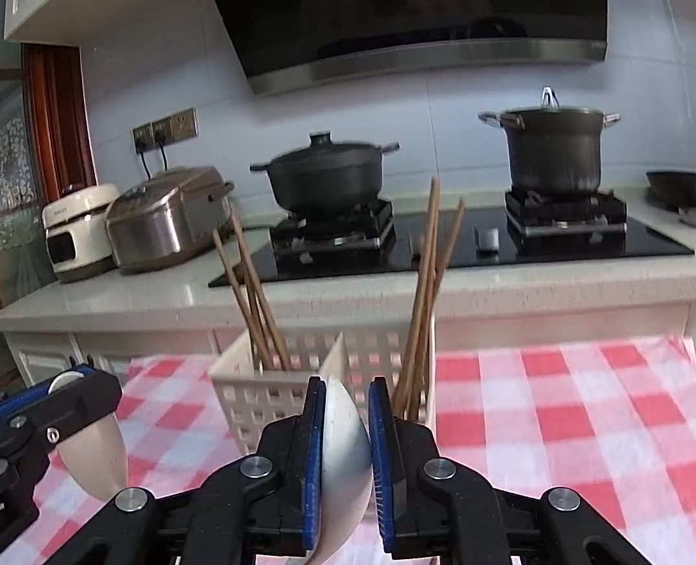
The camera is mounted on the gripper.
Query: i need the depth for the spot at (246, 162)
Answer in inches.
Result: 43.5 inches.
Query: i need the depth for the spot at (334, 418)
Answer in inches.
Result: 4.1 inches.
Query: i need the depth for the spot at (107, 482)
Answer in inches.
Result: 5.3 inches.
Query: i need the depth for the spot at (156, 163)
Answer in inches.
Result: 45.8 inches.
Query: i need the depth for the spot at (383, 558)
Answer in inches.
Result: 9.6 inches.
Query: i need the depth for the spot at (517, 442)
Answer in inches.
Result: 13.2 inches.
